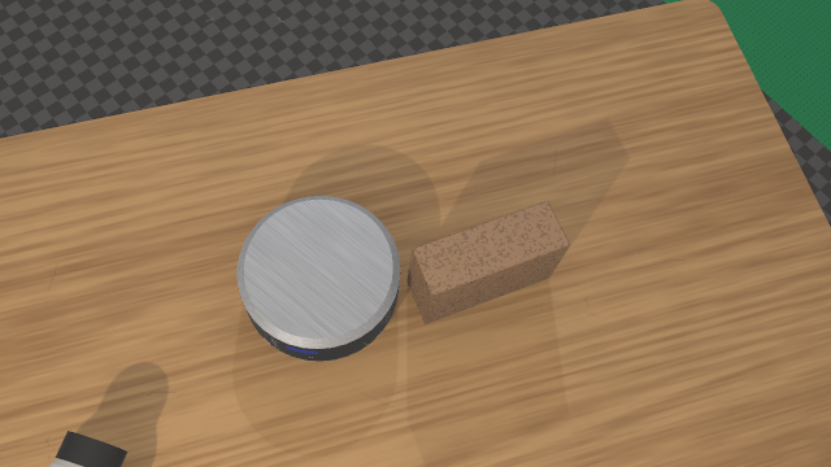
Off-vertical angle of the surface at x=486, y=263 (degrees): 90
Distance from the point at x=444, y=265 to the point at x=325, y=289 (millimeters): 63
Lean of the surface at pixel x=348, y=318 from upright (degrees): 90
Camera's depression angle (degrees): 67
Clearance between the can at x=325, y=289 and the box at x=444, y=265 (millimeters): 5
